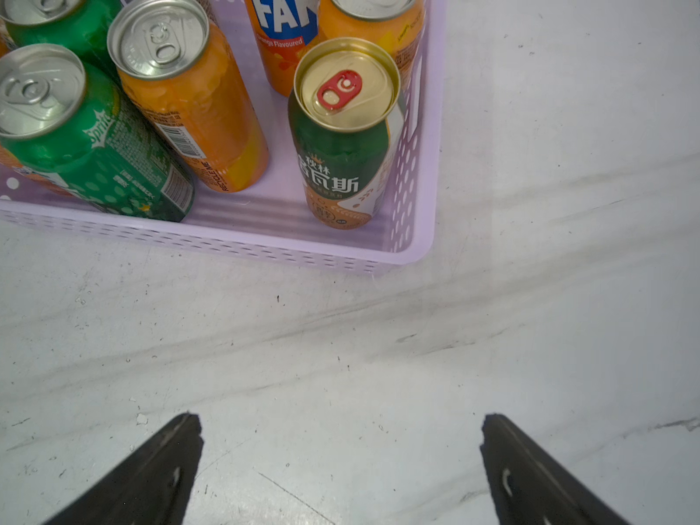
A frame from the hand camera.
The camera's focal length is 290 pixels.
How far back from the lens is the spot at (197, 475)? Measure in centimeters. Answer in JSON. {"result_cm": 20.7}
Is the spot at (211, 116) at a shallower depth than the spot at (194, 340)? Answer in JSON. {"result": true}
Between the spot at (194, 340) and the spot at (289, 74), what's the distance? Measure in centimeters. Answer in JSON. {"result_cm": 21.9}
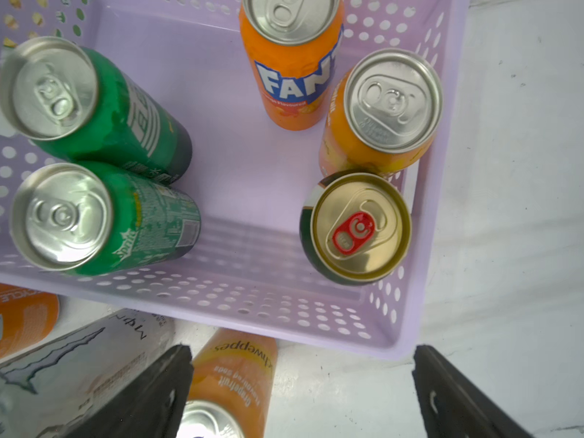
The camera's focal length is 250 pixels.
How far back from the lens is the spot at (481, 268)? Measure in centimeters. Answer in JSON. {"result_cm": 23.8}
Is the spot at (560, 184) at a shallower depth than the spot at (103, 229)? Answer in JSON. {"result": false}
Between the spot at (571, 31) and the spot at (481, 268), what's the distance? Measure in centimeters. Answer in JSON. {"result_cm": 25.1}
